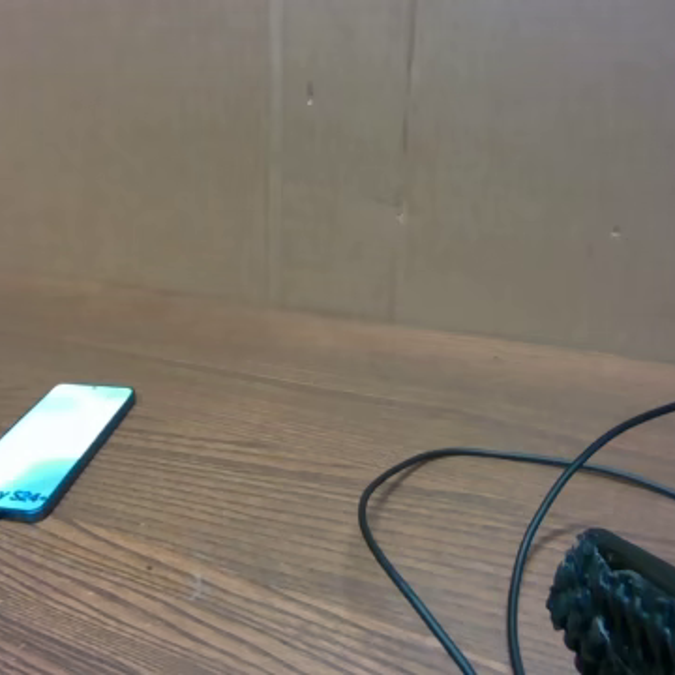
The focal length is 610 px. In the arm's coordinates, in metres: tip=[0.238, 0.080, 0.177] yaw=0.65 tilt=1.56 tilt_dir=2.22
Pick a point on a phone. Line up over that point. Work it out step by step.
Phone: pixel (14, 486)
Going straight down, the gripper lands: below the image
Gap right in the image ≈ -0.179 m
Gap up in the image ≈ 0.248 m
Image right, in the arm's axes = (cos(yaw), sin(yaw)) = (cos(0.65), sin(0.65)) = (0.796, 0.605)
Image up, in the arm's axes = (-sin(yaw), cos(yaw)) = (-0.605, 0.796)
Move = gap right · image right + gap up · image up = -0.179 · (0.796, 0.605) + 0.248 · (-0.605, 0.796) = (-0.293, 0.089) m
Goal = tip + move = (0.238, 0.080) + (-0.293, 0.089) = (-0.055, 0.169) m
Distance to move = √((-0.293)² + 0.089²) = 0.306 m
Lined up to begin with (within 0.02 m)? 0.306 ≥ 0.02, so no
